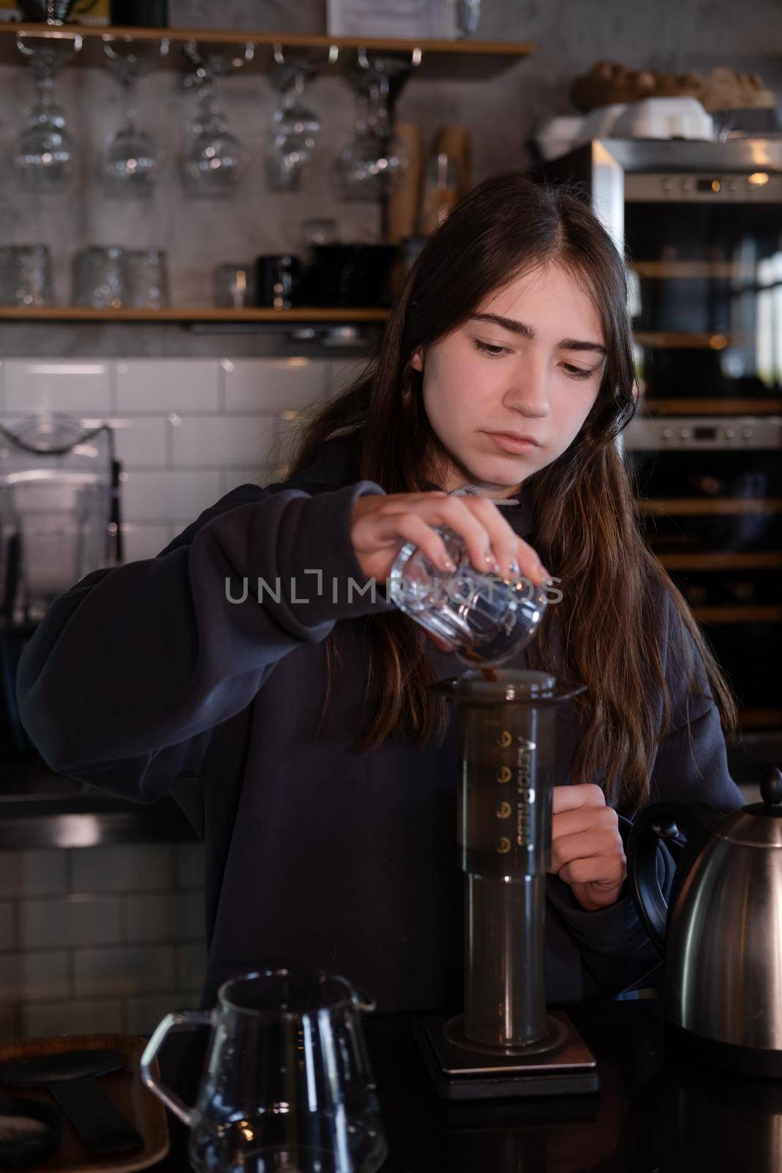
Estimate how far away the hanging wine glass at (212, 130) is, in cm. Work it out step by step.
Edges: (222, 47), (211, 197)
Actual size: about 29.4 cm
Size in the image = sqrt((222 - 211)^2 + (197 - 47)^2) = 150 px
Focal length: about 1300 px
Depth = focal length * actual size / size in the image = 1300 * 29.4 / 150 = 254.8 cm
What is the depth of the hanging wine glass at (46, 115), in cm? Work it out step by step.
Edges: (49, 40), (45, 187)
Actual size: about 27.8 cm
Size in the image = sqrt((49 - 45)^2 + (187 - 40)^2) = 147 px
Depth = focal length * actual size / size in the image = 1300 * 27.8 / 147 = 245.9 cm
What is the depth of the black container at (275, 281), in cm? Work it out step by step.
Edges: (278, 254), (278, 309)
Actual size: about 11.1 cm
Size in the image = 309 - 254 = 55 px
Depth = focal length * actual size / size in the image = 1300 * 11.1 / 55 = 262.4 cm
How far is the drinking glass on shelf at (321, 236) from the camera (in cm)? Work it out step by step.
Edges: (299, 235), (338, 235)
Actual size: about 8.0 cm
Size in the image = 338 - 299 = 39 px
Depth = focal length * actual size / size in the image = 1300 * 8.0 / 39 = 266.7 cm
